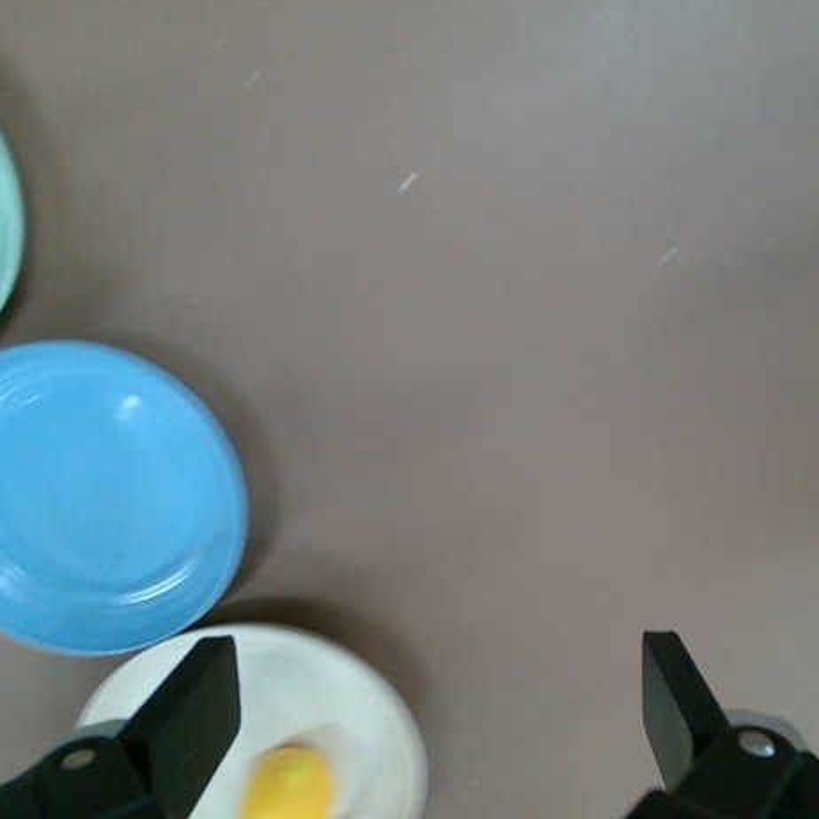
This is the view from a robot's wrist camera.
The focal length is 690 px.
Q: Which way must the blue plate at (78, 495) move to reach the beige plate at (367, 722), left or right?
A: right
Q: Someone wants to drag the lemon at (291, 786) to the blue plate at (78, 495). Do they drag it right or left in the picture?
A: left
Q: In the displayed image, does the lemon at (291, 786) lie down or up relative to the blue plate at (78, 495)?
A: down
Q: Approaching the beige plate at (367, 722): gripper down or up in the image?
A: down
